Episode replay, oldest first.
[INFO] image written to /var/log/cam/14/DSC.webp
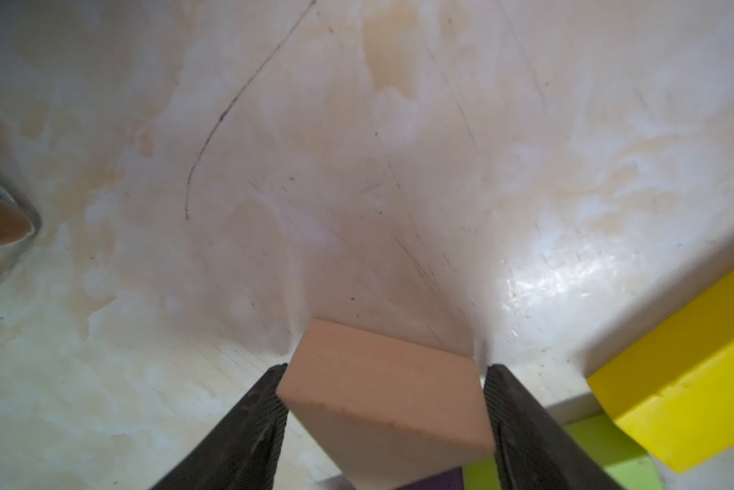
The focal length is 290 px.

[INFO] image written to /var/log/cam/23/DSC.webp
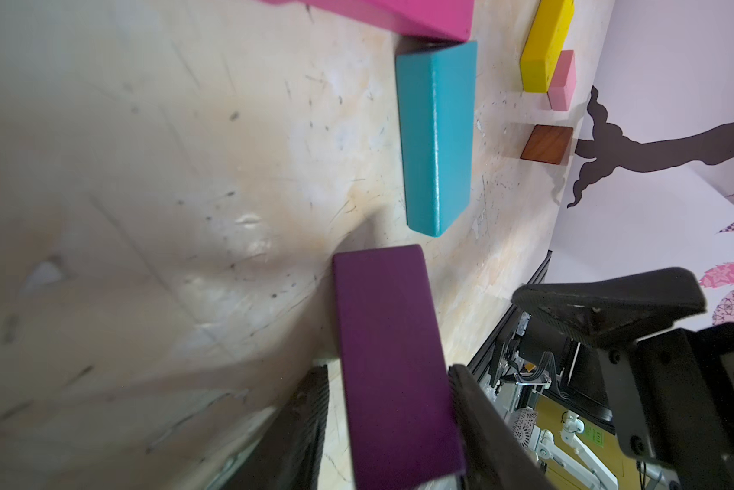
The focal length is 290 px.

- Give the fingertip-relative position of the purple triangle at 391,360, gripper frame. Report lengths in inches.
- right by 0.1 inches, up by 0.7 inches and back by 0.3 inches
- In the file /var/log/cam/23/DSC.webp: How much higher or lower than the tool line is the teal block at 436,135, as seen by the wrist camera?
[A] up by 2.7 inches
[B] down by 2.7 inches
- [A]
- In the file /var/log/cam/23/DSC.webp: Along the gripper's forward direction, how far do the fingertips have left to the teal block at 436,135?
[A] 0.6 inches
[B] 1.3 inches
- [B]
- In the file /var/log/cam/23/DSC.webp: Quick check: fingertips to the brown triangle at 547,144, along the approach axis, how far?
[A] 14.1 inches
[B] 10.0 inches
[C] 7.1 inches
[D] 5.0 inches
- [C]
